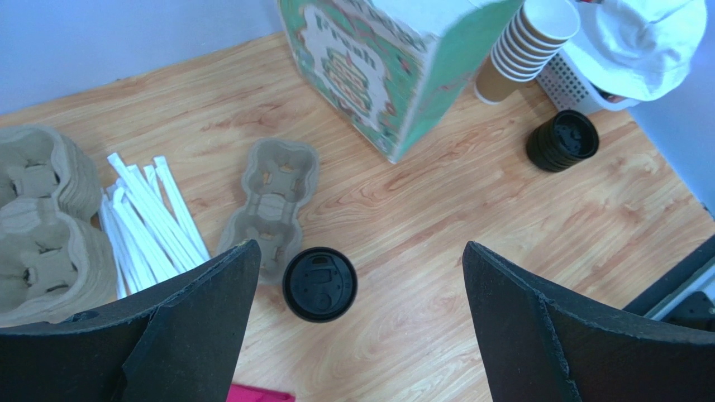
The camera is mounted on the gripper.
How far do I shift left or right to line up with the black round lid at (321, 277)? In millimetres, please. left: 49 mm
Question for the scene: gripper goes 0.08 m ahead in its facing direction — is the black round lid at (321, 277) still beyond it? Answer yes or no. yes
